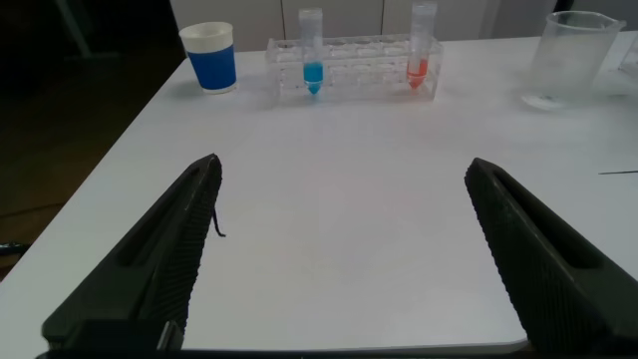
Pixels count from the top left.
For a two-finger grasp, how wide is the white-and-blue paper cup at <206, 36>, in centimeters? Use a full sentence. The span of the white-and-blue paper cup at <206, 36> from edge to edge is 6.3 centimeters.
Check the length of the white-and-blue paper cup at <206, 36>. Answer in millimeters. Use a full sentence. Based on the photo, the length of the white-and-blue paper cup at <206, 36> is estimated at 105 millimeters.
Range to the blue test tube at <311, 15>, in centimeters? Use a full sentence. Looking through the camera, the blue test tube at <311, 15> is about 41.3 centimeters away.
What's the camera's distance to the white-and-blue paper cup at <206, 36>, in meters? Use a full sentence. The white-and-blue paper cup at <206, 36> is at a depth of 0.449 meters.
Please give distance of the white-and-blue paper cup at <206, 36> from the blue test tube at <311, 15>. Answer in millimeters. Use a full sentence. Measured in 3D, the distance from the white-and-blue paper cup at <206, 36> to the blue test tube at <311, 15> is 151 millimeters.
